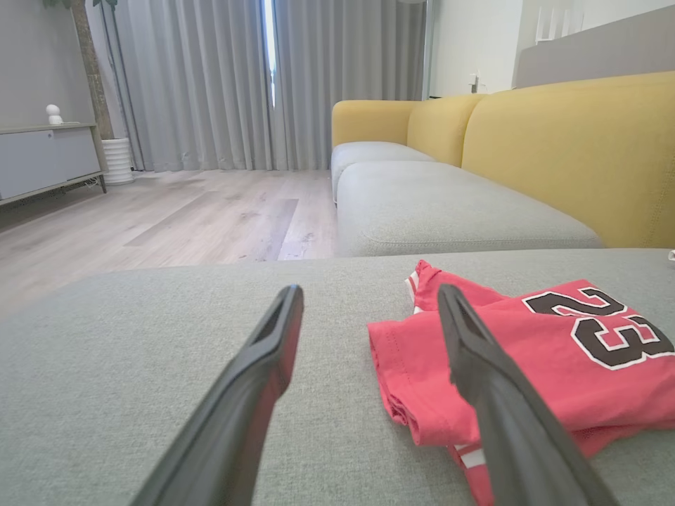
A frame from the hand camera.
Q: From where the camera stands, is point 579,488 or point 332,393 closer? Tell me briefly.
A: Point 579,488 is nearer.
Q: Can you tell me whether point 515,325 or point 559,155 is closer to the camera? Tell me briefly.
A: It looks like point 515,325 is nearer.
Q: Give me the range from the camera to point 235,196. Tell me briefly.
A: That's 253.9 centimetres.
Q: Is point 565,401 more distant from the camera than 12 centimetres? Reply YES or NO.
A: YES
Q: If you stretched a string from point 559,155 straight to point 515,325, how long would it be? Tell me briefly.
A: Approximately 88.2 centimetres.
